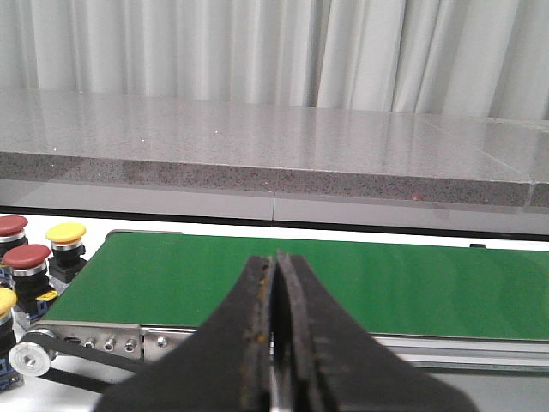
> For this image, determine the depth of the point at (148, 25). I need it in m. Round it.
Approximately 1.08 m
> For this image, determine the depth of the green belt at (360, 278). I need it in m. Round it.
Approximately 0.39 m
> For this image, determine the depth of the point at (346, 24). I need it in m. Round it.
Approximately 1.10 m
> For this image, determine the depth of the point at (284, 69). I need it in m. Round it.
Approximately 1.14 m
